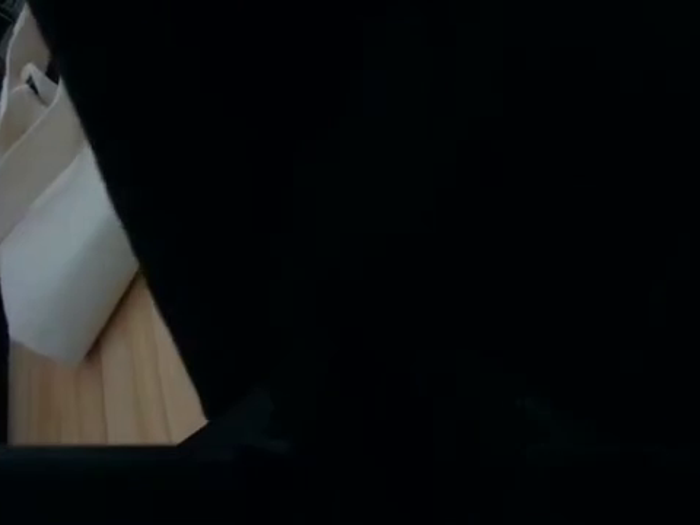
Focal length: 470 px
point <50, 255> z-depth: 10.9 inches
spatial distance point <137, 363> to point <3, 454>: 10.1 inches
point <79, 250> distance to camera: 10.5 inches
